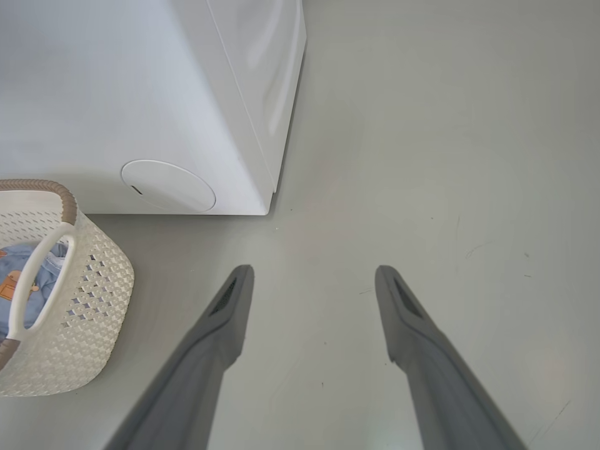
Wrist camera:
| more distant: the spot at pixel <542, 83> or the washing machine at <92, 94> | the spot at pixel <542, 83> |
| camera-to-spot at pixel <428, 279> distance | 0.34m |
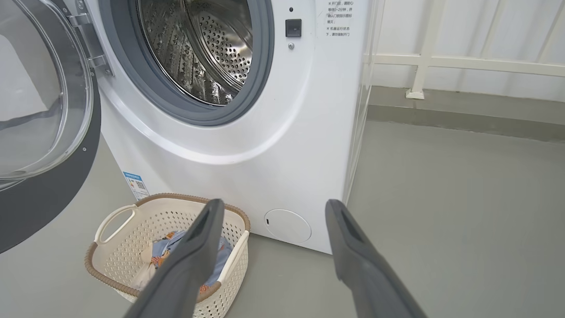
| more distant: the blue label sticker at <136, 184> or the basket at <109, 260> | the blue label sticker |
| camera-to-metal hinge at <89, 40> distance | 0.44m |
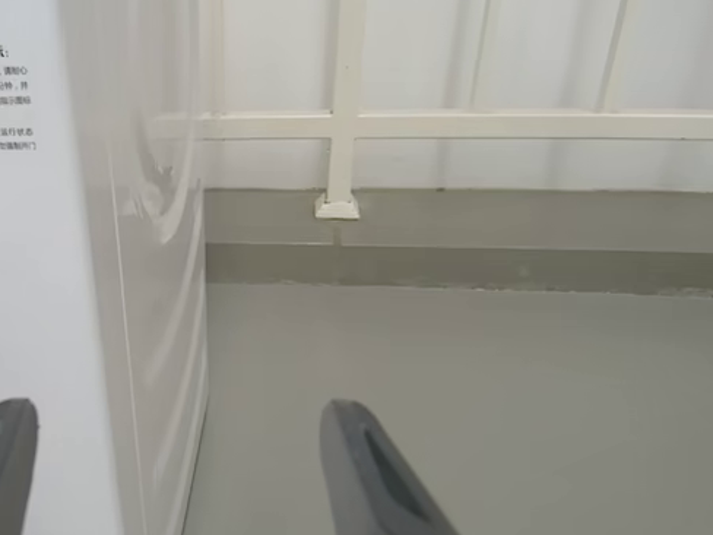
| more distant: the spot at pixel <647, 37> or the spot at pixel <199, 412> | the spot at pixel <647, 37> |
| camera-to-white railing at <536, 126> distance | 1.16m |
